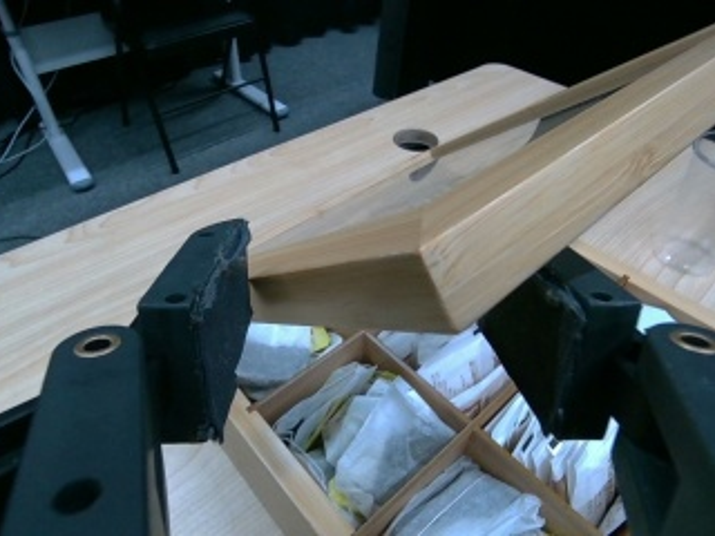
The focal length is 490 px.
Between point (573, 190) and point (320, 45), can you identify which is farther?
point (320, 45)

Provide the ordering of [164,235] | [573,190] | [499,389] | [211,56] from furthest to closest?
[211,56] > [164,235] > [499,389] > [573,190]

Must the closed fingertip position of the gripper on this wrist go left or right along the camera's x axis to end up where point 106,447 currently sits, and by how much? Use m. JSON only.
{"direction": "left", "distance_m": 0.028}

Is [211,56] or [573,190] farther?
[211,56]

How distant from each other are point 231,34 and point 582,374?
5.689ft

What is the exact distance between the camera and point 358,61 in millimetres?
2455

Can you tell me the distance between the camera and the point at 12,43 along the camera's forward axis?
150.5cm

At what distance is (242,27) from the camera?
157.1 centimetres

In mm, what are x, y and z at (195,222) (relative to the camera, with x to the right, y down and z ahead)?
(-144, -41, 424)

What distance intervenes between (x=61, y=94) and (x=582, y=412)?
2.33 m

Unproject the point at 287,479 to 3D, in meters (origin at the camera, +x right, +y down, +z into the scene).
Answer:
(-0.028, 0.084, 0.191)

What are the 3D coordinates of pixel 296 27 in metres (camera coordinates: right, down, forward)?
(-0.335, -1.301, 2.605)

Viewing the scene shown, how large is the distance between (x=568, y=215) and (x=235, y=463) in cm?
23.7

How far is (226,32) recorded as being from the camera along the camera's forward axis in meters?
1.54

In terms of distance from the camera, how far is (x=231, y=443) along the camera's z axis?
243 mm

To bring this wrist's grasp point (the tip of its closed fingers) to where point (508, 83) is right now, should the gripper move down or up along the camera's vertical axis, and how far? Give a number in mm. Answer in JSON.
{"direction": "up", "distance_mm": 239}

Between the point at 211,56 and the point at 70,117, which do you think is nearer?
the point at 70,117

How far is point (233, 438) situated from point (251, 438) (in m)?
0.03

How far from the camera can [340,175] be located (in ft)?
1.58

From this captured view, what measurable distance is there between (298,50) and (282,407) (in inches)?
103.53

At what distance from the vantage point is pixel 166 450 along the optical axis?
27.4 cm

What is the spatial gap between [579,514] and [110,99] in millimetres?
2347

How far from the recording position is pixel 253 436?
0.20m

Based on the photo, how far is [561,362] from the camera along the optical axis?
82 millimetres

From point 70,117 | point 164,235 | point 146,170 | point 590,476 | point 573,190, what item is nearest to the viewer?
point 573,190

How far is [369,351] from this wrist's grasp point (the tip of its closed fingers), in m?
0.15

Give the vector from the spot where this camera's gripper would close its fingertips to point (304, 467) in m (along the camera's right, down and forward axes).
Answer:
(-0.023, 0.091, 0.102)
